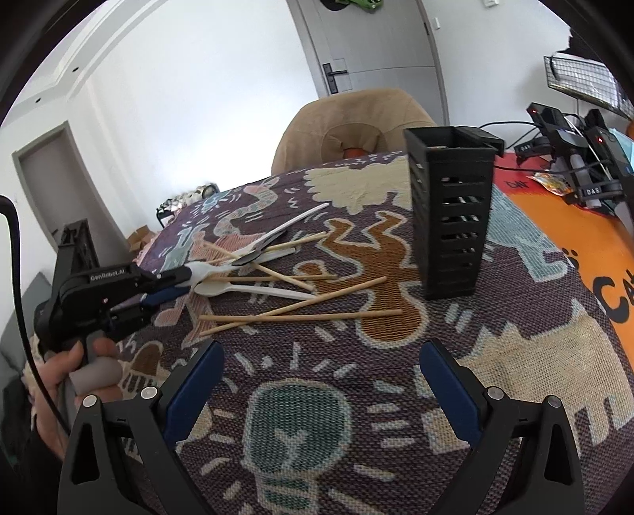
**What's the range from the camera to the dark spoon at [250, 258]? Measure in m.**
0.292 meters.

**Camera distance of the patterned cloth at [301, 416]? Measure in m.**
0.143 meters.

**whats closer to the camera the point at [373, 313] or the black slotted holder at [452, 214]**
The black slotted holder at [452, 214].

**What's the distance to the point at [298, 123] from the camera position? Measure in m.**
0.678 meters.

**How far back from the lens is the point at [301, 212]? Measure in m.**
0.361 meters.

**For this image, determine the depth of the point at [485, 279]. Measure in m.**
0.181 meters.

